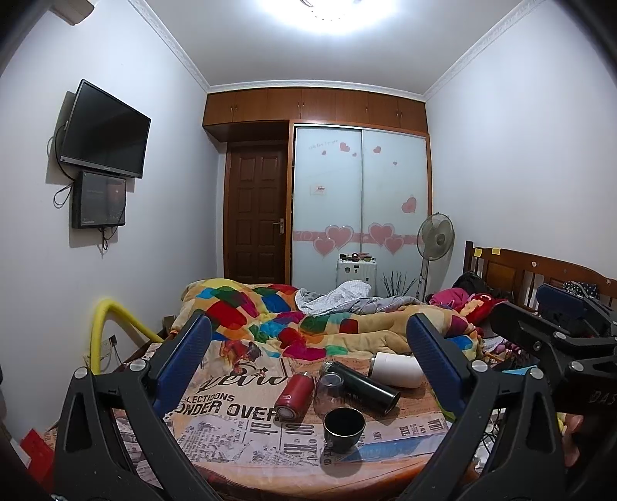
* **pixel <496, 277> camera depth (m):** 1.25
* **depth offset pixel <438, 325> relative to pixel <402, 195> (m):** -1.54
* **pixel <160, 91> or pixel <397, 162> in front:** pixel <160, 91>
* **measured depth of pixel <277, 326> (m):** 1.04
